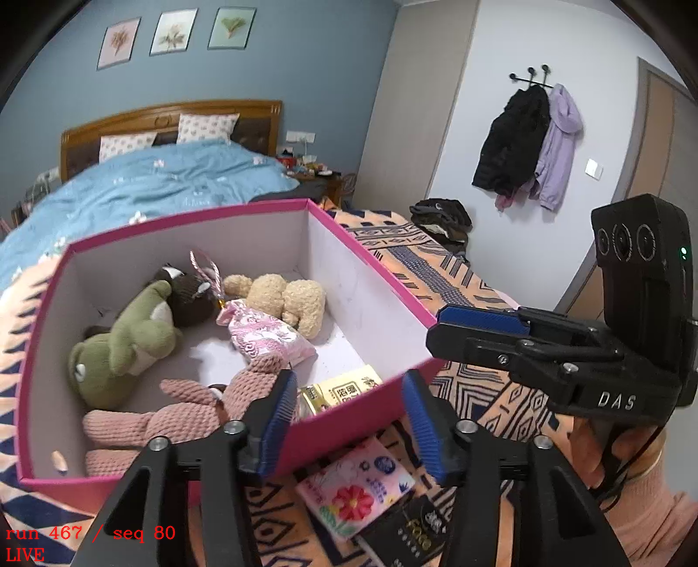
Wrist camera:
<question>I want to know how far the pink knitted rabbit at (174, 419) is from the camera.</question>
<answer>around 13.5 centimeters</answer>
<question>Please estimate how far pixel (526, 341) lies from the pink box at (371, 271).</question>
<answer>around 15.3 centimeters</answer>
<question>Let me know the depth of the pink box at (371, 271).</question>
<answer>around 23.3 centimeters</answer>
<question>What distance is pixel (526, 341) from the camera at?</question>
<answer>around 10.0 centimeters</answer>
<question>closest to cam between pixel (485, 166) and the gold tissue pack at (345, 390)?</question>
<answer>the gold tissue pack at (345, 390)</answer>
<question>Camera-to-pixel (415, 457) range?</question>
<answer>around 20.6 centimeters</answer>
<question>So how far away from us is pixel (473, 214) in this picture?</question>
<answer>around 148.2 centimeters</answer>
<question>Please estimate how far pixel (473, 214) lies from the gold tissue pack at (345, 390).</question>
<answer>around 161.2 centimeters</answer>
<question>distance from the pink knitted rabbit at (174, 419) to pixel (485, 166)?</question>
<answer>around 160.3 centimeters</answer>
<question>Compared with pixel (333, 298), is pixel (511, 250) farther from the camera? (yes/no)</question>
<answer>yes</answer>
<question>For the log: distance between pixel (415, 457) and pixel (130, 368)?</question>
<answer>around 24.6 centimeters</answer>
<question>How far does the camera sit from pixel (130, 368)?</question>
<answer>around 15.1 centimeters</answer>
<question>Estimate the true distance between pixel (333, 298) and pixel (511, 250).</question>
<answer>around 143.5 centimeters</answer>
